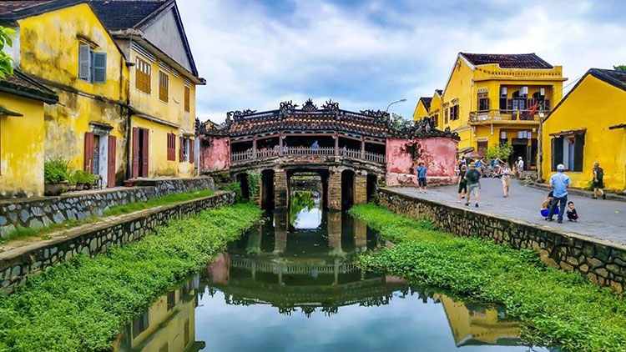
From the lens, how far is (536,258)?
332 inches

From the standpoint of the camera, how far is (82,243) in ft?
25.3

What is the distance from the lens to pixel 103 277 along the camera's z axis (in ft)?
24.0

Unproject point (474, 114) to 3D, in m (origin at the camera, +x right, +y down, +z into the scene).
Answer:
(11.16, -4.24, 31.50)

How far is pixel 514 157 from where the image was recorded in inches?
1270

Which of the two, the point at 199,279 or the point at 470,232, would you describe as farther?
the point at 470,232

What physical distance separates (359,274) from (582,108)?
12.9m

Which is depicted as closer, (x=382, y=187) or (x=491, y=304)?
(x=491, y=304)

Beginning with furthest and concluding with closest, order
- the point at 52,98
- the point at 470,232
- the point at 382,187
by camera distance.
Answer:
the point at 382,187 > the point at 470,232 > the point at 52,98

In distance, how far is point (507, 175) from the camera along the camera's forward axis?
661 inches

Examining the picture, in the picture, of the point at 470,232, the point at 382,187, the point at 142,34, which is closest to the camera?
the point at 470,232

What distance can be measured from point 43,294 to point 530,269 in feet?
25.2

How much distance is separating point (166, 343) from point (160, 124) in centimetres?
1220

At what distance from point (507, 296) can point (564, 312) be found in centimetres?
118

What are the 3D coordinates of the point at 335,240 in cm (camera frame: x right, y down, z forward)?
(79, 223, 1570)

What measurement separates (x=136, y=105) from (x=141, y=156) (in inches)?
69.2

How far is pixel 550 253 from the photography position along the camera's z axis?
26.8 feet

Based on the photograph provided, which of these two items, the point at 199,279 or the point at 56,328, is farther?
the point at 199,279

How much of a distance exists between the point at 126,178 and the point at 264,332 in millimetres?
9661

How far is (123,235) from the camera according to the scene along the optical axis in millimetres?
9477

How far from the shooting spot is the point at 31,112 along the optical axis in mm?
8469

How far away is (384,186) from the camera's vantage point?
83.9 ft

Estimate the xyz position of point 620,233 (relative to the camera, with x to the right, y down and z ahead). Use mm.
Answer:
(5710, 1061, 8461)
